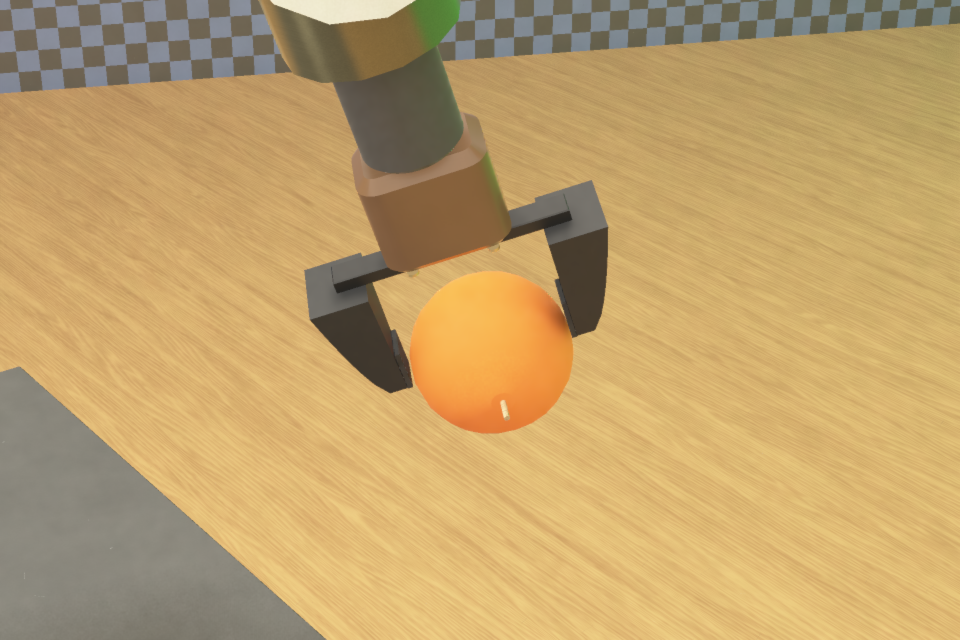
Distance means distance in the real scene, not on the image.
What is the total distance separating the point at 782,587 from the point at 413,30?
172.0 centimetres

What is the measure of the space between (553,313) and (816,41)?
3793 millimetres

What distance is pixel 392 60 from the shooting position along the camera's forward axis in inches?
23.50

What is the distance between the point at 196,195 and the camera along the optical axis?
3.398 meters

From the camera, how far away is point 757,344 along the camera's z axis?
2.822 metres

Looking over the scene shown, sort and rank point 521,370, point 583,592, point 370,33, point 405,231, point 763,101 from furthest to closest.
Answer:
point 763,101
point 583,592
point 521,370
point 405,231
point 370,33

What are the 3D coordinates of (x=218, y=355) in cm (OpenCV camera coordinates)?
(-43.0, 5.8, 277.8)

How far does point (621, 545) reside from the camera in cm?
228.7

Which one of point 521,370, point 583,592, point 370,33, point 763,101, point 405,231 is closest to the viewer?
point 370,33

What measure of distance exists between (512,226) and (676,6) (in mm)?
3707

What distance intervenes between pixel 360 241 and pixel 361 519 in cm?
95.7

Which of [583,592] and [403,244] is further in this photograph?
[583,592]

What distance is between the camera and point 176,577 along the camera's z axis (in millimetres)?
990

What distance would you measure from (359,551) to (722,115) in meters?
1.891

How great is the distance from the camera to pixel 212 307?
293.9cm

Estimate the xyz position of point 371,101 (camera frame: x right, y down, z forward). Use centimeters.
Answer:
(-4.0, -8.1, 62.3)

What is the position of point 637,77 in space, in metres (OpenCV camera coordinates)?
(0.380, -0.586, 4.084)

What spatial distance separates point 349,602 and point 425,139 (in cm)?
159.7

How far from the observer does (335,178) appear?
11.432 ft

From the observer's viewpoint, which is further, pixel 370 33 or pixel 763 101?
pixel 763 101

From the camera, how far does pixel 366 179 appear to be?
0.653 meters

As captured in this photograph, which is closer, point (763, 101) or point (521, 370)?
point (521, 370)

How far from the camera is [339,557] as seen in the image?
2.258 m
